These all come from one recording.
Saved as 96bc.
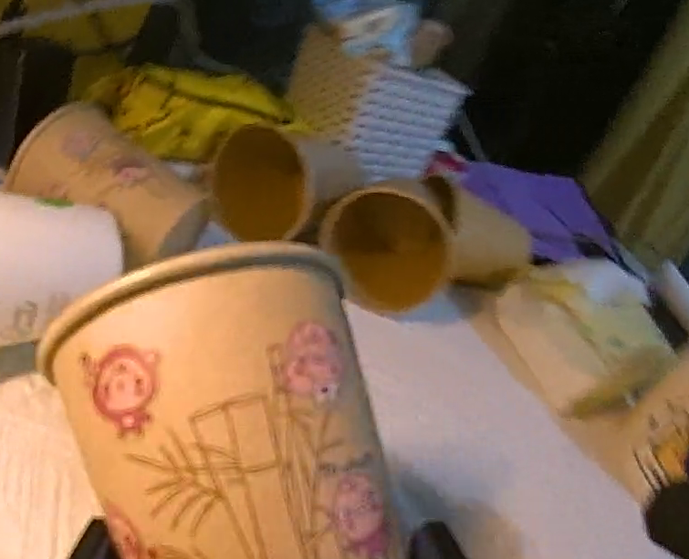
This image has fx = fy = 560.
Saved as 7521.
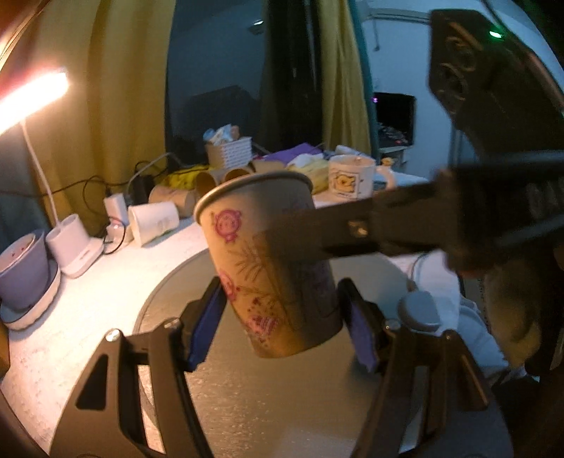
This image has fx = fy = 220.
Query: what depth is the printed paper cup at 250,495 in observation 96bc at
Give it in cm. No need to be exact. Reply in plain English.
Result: I'd say 9 cm.
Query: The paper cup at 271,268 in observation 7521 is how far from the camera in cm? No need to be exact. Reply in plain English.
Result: Close to 9 cm.
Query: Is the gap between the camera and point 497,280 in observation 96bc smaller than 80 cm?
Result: Yep
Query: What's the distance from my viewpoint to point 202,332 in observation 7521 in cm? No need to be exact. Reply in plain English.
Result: 8 cm, roughly.
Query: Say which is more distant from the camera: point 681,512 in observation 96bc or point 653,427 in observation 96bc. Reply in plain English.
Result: Farther: point 653,427 in observation 96bc
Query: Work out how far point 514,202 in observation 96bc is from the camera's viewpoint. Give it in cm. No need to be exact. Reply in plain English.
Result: Depth: 50 cm.
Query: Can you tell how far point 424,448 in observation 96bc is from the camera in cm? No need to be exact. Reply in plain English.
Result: Depth: 25 cm.
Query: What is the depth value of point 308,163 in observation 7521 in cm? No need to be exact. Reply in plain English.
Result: 48 cm.
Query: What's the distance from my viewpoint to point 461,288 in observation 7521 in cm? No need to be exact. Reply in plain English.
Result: The camera is 20 cm from point 461,288 in observation 7521.
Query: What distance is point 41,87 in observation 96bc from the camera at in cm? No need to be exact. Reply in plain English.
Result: 24 cm from the camera.
